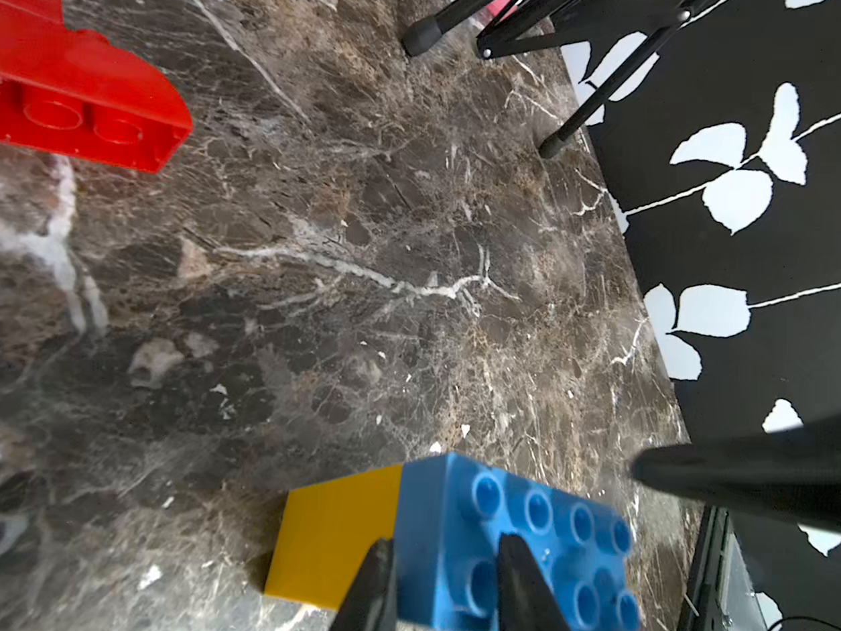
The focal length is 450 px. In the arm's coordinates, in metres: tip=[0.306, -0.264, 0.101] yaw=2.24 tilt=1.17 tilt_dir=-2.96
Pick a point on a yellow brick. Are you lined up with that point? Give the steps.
Yellow brick: at (328, 540)
Going straight down, the gripper lands at: (439, 555)
Gap right in the image ≈ 0.005 m (as if seen from straight overhead; perspective puts the point's pixel left of the landing spot)
Gap up in the image ≈ 0.003 m
Image right, in the arm's axes = (cos(yaw), sin(yaw)) = (cos(2.24), sin(2.24)) = (-0.620, 0.784)
Image up, in the arm's axes = (-sin(yaw), cos(yaw)) = (-0.784, -0.620)
Move = gap right · image right + gap up · image up = 0.005 · (-0.620, 0.784) + 0.003 · (-0.784, -0.620) = (-0.005, 0.002) m
Goal = tip + move = (0.306, -0.264) + (-0.005, 0.002) = (0.301, -0.262) m
Length of the move = √((-0.005)² + 0.002²) = 0.005 m
Lined up (within 0.02 m)? 0.005 < 0.02, so yes
